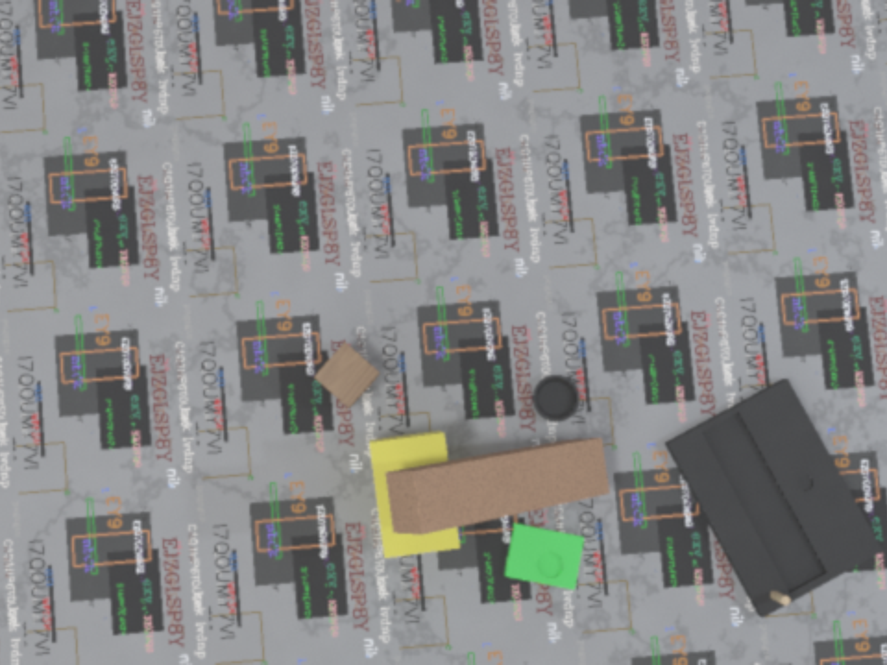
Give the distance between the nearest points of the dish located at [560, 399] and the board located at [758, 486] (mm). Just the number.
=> 102
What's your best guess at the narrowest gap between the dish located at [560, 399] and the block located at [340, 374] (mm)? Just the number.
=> 166
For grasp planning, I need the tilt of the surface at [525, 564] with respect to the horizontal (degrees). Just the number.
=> 0
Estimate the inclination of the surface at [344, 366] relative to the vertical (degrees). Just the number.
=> 90
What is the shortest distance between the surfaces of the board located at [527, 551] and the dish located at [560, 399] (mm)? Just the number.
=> 115
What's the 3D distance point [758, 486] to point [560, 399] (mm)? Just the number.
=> 231
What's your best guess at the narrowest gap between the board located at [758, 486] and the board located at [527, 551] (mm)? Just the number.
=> 126
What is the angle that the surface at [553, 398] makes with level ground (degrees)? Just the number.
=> 0
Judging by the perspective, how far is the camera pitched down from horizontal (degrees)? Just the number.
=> 85
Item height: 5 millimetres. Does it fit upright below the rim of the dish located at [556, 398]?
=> yes
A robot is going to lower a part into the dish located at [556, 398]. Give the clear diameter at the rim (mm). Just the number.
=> 44
